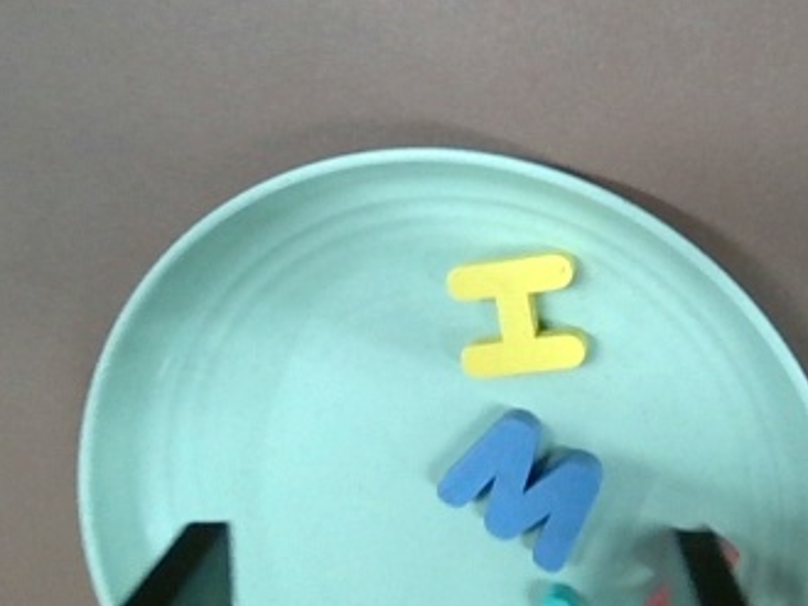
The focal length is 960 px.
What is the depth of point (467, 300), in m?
0.249
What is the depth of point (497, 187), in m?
0.231
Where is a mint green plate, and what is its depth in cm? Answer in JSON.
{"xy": [283, 393], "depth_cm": 26.5}
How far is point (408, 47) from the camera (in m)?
0.246
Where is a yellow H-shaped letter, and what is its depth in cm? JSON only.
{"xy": [521, 347], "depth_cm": 24.4}
